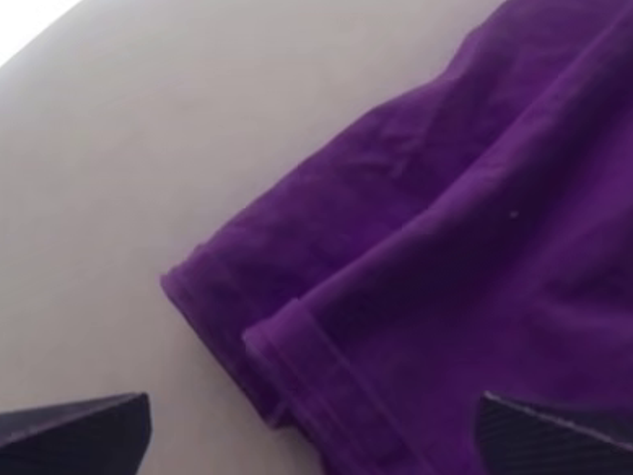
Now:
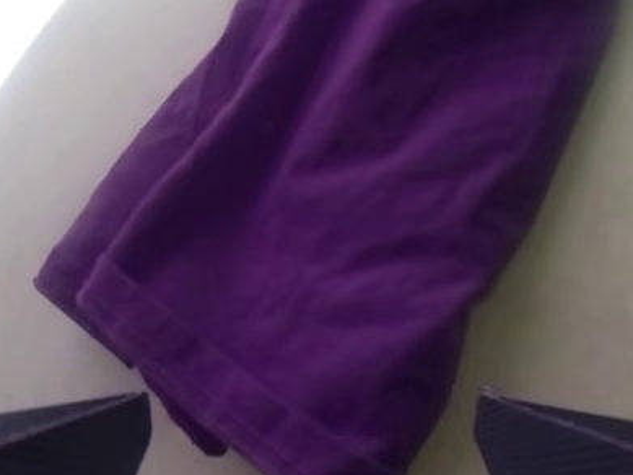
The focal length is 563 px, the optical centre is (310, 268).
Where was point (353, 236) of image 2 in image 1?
[597, 389]
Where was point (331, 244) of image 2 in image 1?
[573, 390]
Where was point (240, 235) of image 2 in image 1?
[465, 334]
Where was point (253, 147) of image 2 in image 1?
[497, 236]
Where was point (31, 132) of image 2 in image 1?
[147, 59]
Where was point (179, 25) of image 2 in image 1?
[377, 16]
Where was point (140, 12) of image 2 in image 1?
out of view
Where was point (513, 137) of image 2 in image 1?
out of view
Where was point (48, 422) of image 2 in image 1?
on the gripper
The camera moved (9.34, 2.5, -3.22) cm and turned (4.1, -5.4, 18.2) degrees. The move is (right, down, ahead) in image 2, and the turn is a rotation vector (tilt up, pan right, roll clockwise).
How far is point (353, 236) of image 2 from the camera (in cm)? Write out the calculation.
Match in image 1: (597, 389)
Lens distortion: too large to triangulate
Depth ≈ 16.9 cm
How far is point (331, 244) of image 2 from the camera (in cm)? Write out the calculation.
Match in image 1: (573, 390)
Lens distortion: too large to triangulate
Depth ≈ 17.2 cm
